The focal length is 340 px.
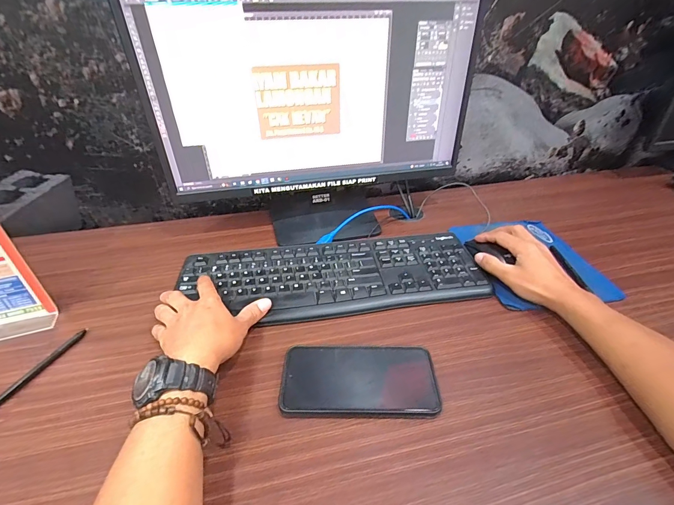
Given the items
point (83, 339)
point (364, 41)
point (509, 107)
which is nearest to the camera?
point (83, 339)

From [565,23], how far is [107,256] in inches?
36.34

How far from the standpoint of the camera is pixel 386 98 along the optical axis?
1.765ft

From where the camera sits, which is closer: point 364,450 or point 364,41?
point 364,450

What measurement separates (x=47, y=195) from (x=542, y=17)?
97.1 centimetres

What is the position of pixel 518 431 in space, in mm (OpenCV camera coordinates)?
(174, 172, 324)

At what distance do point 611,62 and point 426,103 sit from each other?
18.81 inches

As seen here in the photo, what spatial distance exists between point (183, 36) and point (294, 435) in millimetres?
499

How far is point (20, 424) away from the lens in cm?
33.6

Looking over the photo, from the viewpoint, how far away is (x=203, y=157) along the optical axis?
52.9 centimetres

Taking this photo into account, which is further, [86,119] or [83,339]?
[86,119]

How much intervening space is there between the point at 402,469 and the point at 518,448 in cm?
11.0

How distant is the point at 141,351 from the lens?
400mm

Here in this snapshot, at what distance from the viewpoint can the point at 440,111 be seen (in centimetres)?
56.8

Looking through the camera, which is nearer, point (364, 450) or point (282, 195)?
point (364, 450)

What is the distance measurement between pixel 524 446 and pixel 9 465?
469mm

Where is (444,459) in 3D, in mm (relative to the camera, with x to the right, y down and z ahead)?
(98, 188, 306)

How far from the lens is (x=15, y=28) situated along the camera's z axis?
483mm

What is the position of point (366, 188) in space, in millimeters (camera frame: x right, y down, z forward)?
(65, -142, 750)

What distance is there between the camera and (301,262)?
510 mm

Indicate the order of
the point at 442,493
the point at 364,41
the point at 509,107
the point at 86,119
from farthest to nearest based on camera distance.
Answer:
the point at 509,107 > the point at 86,119 > the point at 364,41 > the point at 442,493

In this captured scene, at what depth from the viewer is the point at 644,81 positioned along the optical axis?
737 millimetres

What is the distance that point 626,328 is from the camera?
1.173 feet
